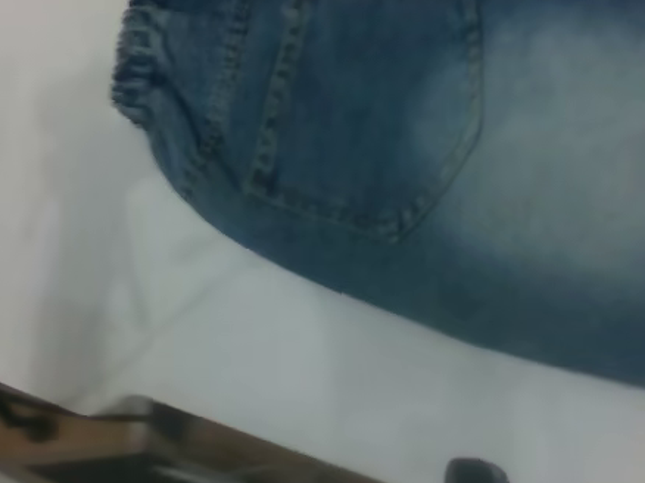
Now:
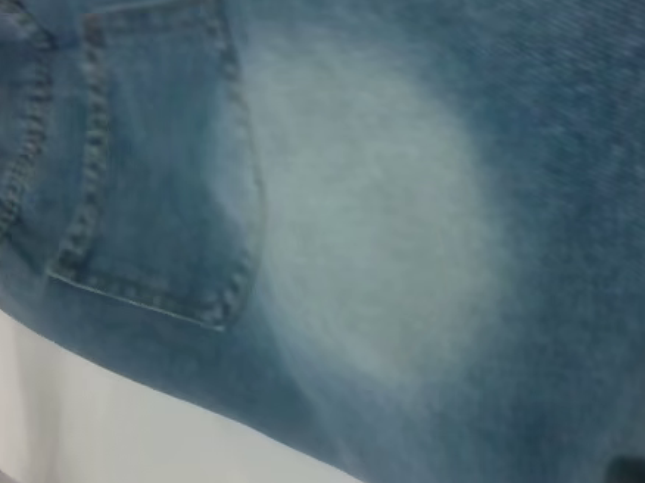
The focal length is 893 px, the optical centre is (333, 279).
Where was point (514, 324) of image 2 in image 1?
out of view
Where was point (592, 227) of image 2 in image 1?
out of view
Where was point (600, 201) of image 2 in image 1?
out of view
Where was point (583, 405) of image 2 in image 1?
out of view
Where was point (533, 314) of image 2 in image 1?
out of view
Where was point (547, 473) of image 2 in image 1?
out of view
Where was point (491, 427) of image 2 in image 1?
out of view
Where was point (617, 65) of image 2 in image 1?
out of view
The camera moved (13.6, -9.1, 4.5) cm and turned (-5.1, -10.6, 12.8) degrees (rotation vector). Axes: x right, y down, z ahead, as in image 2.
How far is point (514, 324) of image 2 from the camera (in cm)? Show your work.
Same point in image 1: out of view, so can't triangulate
Depth by eye ≈ 22.7 cm
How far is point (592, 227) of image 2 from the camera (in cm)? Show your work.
Same point in image 1: out of view, so can't triangulate
Depth by eye ≈ 20.6 cm
